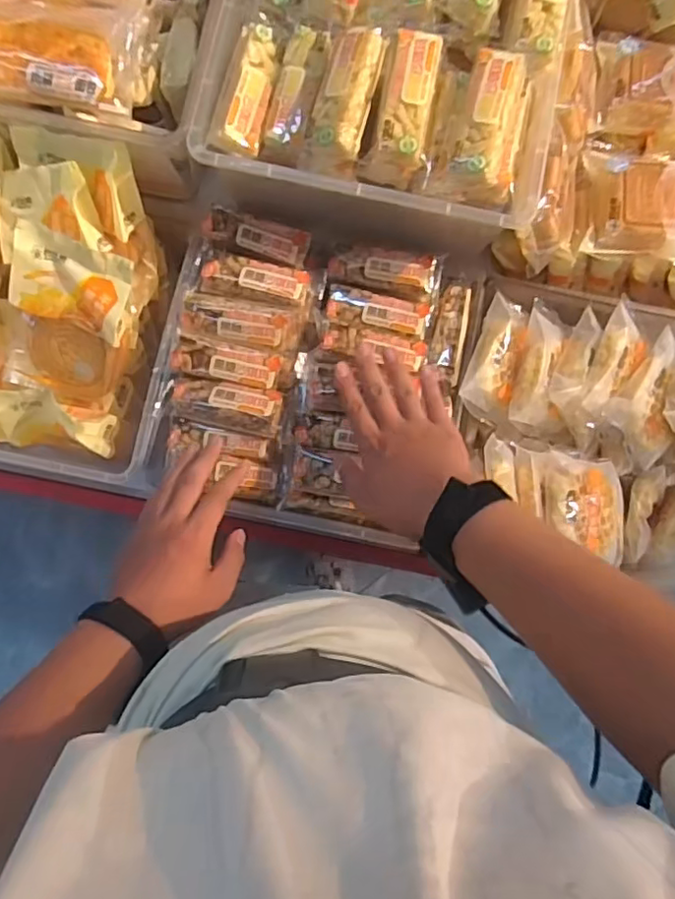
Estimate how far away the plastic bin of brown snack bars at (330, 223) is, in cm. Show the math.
Edges: (204, 167), (139, 476)
Real size ≈ 31.2 cm
Apparent size = sqrt((204 - 139)^2 + (476 - 167)^2) = 316 px
Focal length ≈ 590 px
Distance = focal length * real size / apparent size = 590 * 31.2 / 316 = 58.3 cm
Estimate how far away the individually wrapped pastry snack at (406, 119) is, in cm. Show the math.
Edges: (426, 32), (386, 187)
Real size ≈ 13.3 cm
Apparent size = sqrt((426 - 386)^2 + (187 - 32)^2) = 160 px
Distance = focal length * real size / apparent size = 590 * 13.3 / 160 = 49.0 cm
